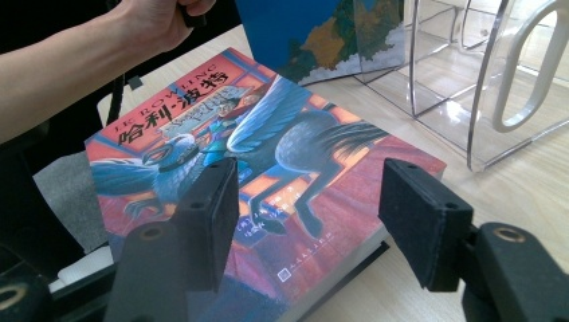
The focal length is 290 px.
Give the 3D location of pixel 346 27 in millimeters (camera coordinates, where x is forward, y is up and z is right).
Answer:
(319, 148, 70)

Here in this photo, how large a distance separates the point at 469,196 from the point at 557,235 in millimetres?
51

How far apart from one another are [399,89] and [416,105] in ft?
0.106

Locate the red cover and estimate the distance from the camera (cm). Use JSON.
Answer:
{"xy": [269, 154], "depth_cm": 18.9}

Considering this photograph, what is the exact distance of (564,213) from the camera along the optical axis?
18.7 cm

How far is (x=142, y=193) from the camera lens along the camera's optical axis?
0.199 metres

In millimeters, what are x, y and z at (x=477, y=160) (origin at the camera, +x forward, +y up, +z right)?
(230, 1, 154)

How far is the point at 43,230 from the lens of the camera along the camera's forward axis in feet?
1.393

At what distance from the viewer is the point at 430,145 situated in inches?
9.89

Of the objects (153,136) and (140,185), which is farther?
(153,136)

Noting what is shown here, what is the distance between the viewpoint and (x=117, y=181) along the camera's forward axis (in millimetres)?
217

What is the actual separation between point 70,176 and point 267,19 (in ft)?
5.752

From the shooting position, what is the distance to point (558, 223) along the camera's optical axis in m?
0.185

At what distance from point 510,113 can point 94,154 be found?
0.363 metres

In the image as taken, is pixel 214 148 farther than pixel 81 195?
No

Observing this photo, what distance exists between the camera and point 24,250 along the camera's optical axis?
421 mm

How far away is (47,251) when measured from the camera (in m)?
0.439

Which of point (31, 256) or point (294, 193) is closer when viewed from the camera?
point (294, 193)
